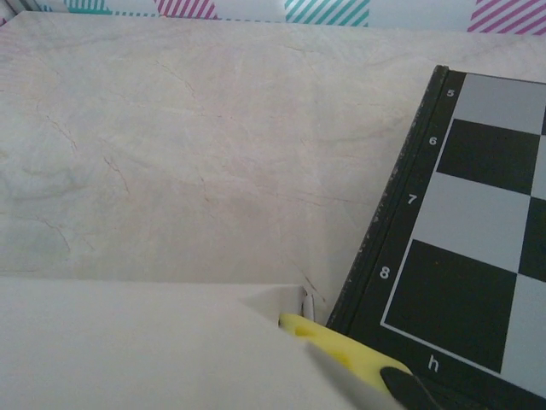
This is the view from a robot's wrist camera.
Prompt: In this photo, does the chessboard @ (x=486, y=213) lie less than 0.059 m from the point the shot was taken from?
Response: no

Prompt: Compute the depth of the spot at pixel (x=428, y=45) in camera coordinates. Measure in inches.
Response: 11.1 in

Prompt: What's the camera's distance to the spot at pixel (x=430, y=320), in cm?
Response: 12.5 cm

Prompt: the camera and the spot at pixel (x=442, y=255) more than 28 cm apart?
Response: no

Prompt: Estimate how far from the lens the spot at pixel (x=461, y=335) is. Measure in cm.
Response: 12.1 cm

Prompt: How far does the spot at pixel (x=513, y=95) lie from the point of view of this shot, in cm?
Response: 18.0 cm

